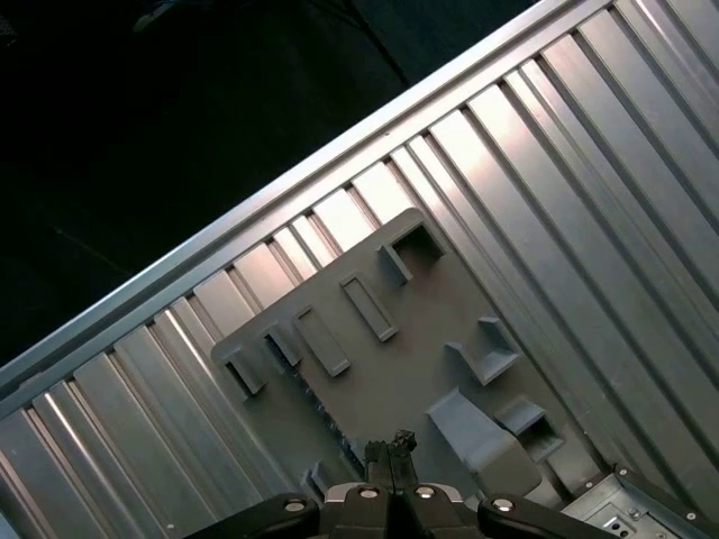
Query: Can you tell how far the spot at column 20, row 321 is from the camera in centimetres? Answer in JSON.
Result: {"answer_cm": 114.5}
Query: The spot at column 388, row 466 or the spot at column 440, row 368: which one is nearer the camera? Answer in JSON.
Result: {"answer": "spot at column 388, row 466"}
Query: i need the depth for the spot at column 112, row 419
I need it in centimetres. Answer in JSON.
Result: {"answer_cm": 35.9}
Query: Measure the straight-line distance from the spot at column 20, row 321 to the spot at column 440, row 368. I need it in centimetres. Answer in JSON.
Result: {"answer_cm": 123.0}
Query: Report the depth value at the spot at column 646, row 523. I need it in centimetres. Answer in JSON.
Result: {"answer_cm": 31.0}
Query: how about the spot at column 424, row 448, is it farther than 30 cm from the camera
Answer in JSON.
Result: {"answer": true}
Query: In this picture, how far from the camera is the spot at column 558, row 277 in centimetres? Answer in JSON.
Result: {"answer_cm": 36.7}
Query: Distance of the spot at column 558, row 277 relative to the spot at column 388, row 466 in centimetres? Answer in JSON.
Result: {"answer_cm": 27.9}
